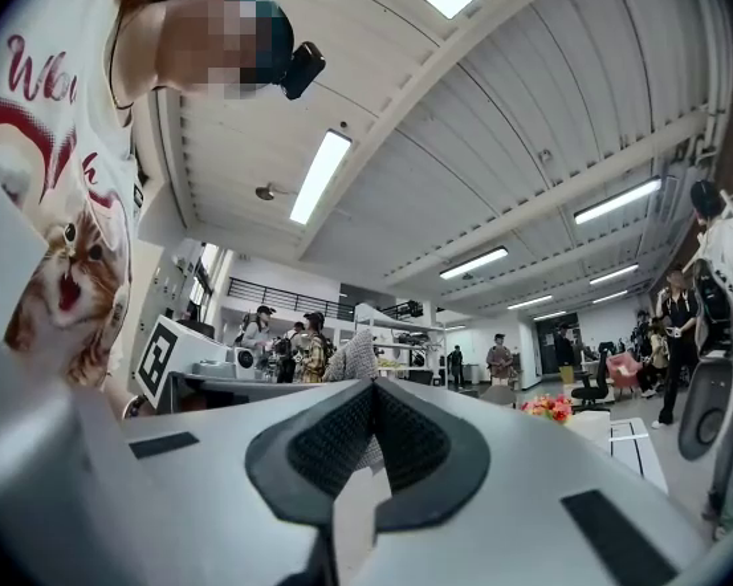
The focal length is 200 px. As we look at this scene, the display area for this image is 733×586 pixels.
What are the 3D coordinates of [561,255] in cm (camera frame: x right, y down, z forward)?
(378.3, -67.9, 286.5)

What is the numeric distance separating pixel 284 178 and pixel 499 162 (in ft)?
7.76

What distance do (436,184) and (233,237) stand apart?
332.8cm

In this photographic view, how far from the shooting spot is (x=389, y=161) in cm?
176.7

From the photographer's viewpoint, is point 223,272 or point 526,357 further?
point 223,272

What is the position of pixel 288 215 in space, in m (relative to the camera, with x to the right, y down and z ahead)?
(-1.130, -1.098, 2.648)

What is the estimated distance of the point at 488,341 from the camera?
194.42 inches

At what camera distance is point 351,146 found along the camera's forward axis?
5.369 ft

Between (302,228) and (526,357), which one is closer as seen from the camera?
(302,228)

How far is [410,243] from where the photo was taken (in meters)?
3.16

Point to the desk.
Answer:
(627, 443)

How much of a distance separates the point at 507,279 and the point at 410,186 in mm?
3377

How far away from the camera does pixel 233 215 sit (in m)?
2.65

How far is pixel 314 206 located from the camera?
1.93 metres

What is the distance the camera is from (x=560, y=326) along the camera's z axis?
4.43 m

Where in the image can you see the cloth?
(350, 358)

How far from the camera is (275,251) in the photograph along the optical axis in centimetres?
338.2

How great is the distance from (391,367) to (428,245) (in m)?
2.18

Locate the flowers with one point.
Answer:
(548, 407)

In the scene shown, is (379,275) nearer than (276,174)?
No
